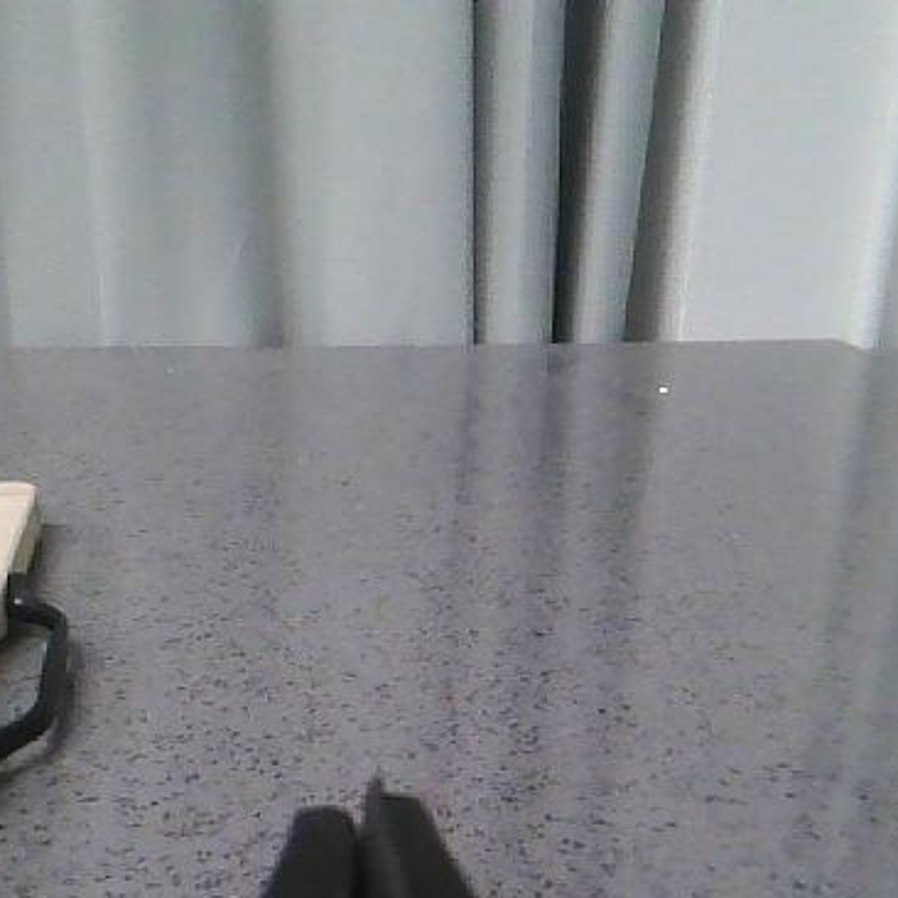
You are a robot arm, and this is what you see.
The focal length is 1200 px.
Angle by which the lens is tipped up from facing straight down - 73°
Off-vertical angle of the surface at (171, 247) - 1°
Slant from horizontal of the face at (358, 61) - 90°
